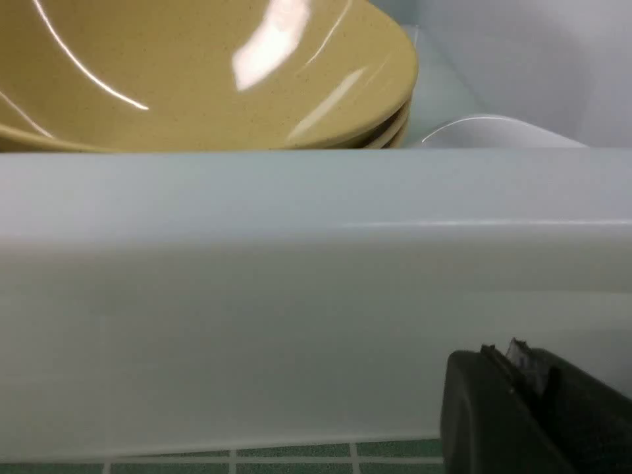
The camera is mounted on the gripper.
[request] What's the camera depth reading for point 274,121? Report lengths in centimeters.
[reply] 32.4
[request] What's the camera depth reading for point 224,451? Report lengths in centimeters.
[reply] 22.4
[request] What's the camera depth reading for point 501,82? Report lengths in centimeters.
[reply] 43.5
